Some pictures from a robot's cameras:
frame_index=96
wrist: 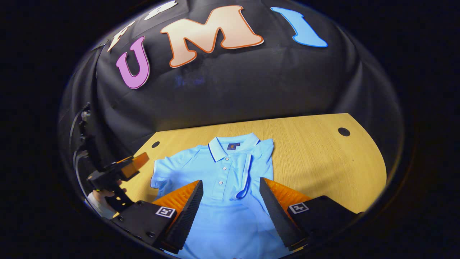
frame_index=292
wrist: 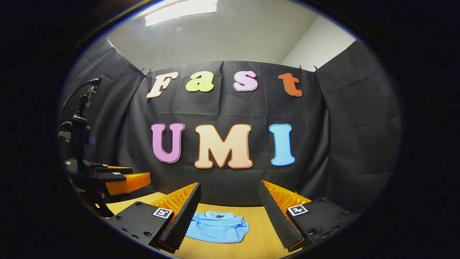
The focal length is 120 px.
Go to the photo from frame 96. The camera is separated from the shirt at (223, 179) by 26cm.
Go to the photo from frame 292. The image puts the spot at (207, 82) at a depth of 83cm.
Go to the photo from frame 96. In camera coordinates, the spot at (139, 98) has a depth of 39cm.
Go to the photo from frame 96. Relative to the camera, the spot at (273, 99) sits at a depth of 39cm.
